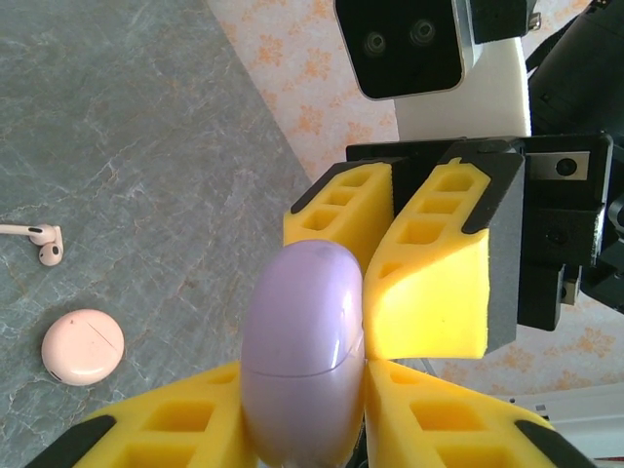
distance from camera to the surface at 182,67?
(A) 500 mm
(B) 953 mm
(A) 500 mm
Can you tell me which is farther away, the surface at 269,297 or the surface at 200,299?
(A) the surface at 200,299
(B) the surface at 269,297
(A) the surface at 200,299
What's the distance to the surface at 211,170 from the camera position?
(A) 213 mm
(B) 460 mm
(B) 460 mm
In this picture, how far from the camera is the surface at 321,398?
(A) 125 mm
(B) 69 mm
(B) 69 mm
Report the depth value at the surface at 286,292.
(A) 74 mm
(B) 124 mm
(A) 74 mm
Given 200 mm, is the surface at 79,287 nearer the camera than that?
(A) Yes
(B) No
(B) No
